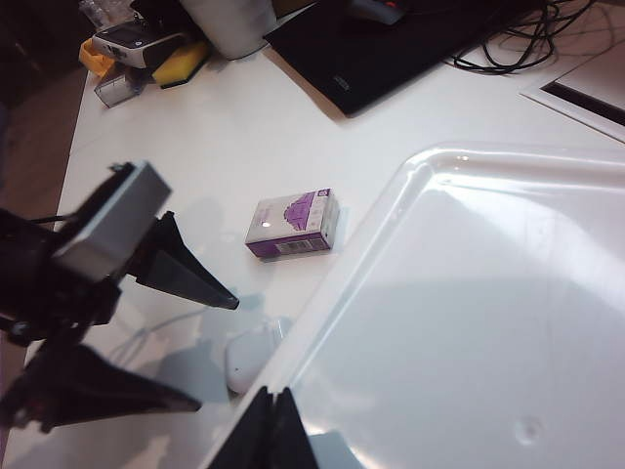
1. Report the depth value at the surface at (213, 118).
about 67.0 cm
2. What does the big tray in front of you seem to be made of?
It seems to be made of smooth, glossy plastic.
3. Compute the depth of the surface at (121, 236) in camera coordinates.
about 22.1 cm
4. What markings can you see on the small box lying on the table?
A purple design and a barcode
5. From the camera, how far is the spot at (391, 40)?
about 56.5 cm
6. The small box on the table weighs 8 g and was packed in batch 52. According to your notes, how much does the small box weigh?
8 g
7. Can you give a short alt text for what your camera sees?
Robot gripper over a cluttered white table
